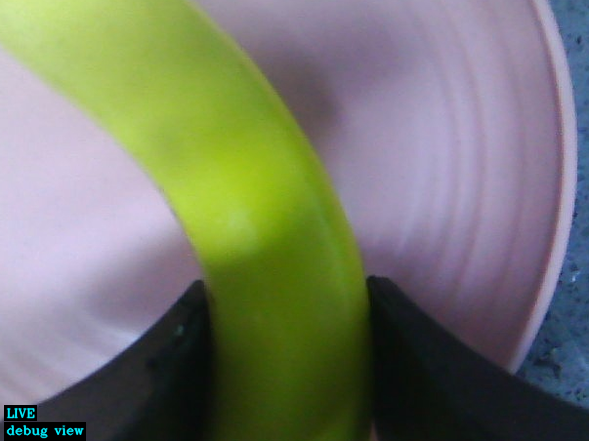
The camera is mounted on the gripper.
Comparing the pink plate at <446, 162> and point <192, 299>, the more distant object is the pink plate at <446, 162>.
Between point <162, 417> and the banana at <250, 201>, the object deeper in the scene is the banana at <250, 201>.
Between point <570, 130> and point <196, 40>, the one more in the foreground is point <196, 40>.
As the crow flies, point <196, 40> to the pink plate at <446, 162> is 71 mm.
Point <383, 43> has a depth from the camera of 123 mm.
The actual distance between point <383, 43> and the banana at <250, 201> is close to 61 mm.
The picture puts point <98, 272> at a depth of 136 mm.
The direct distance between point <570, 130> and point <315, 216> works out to 73 mm.
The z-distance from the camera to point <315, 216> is 92 mm.
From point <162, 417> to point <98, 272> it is 81 mm.
